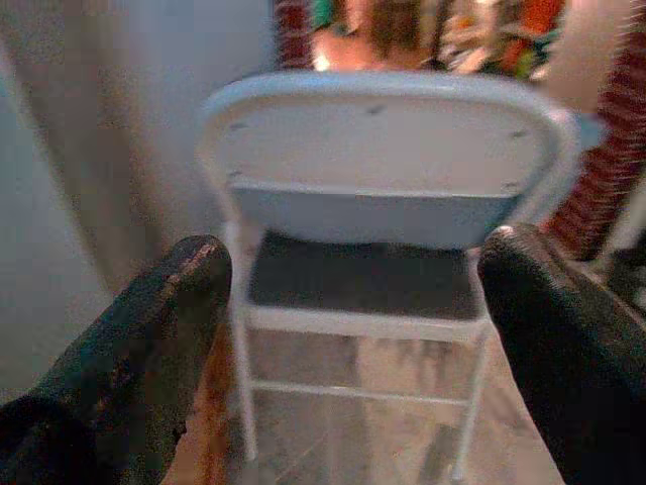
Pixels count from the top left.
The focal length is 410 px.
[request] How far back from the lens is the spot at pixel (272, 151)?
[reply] 466 millimetres
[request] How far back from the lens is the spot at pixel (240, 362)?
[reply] 723 millimetres
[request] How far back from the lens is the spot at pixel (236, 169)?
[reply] 504 millimetres
